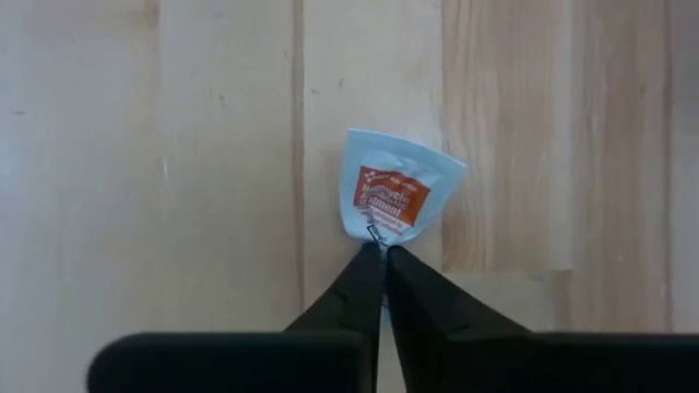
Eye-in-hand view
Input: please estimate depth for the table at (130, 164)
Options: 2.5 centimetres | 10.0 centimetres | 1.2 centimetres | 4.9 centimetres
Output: 10.0 centimetres
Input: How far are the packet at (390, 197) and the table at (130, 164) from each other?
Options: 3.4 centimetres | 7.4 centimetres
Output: 7.4 centimetres
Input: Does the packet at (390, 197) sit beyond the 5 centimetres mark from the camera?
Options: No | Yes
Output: Yes
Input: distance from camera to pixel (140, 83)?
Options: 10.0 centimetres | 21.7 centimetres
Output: 10.0 centimetres
